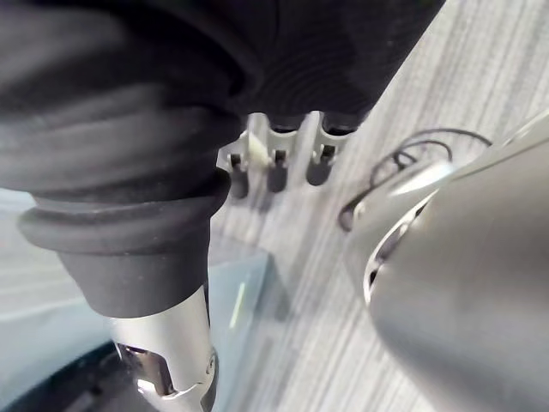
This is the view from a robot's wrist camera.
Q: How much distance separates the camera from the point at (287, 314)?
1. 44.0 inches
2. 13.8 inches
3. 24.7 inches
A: 3. 24.7 inches
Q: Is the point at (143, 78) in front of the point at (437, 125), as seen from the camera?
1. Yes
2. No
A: 1. Yes
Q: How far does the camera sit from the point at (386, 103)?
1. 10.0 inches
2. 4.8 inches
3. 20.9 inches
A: 3. 20.9 inches
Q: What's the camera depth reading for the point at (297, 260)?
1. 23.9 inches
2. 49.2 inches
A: 1. 23.9 inches
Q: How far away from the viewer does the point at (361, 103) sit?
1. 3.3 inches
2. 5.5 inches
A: 1. 3.3 inches
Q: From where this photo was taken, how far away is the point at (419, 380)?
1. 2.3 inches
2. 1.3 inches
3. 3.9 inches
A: 3. 3.9 inches
